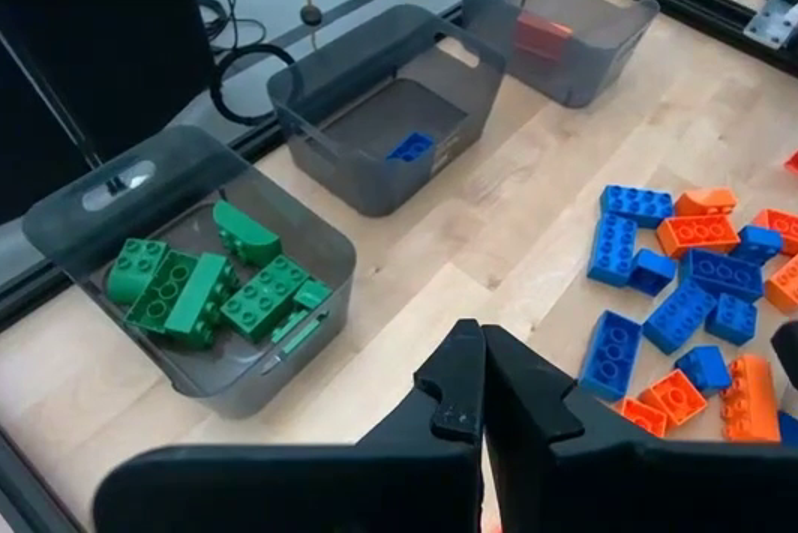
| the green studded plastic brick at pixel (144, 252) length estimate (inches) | 2 |
